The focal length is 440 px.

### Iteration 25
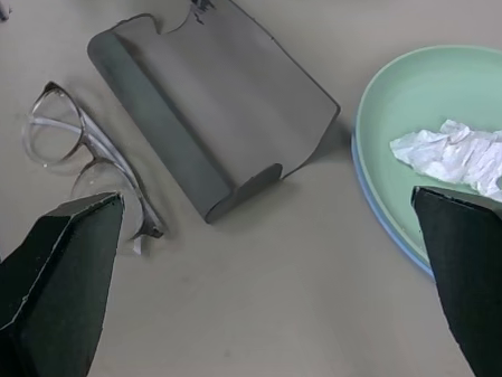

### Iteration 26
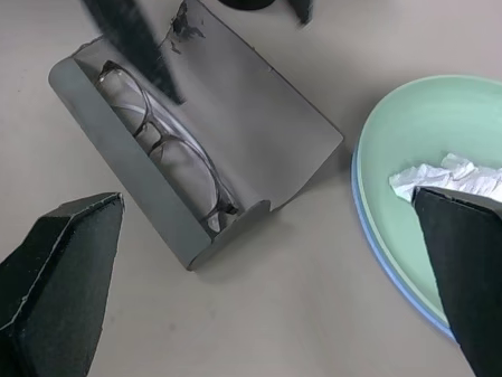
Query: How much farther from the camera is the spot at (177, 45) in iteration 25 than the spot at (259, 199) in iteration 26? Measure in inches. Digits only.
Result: 2.4
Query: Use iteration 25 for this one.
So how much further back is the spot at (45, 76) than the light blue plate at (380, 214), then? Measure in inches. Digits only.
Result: 1.9
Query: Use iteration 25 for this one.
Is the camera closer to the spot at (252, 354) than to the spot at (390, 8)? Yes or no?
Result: yes
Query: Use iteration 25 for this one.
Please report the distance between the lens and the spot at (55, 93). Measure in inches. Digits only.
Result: 11.8
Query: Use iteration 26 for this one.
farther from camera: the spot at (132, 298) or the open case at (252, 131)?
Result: open case at (252, 131)
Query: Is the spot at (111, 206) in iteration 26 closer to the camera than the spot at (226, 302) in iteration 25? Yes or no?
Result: yes
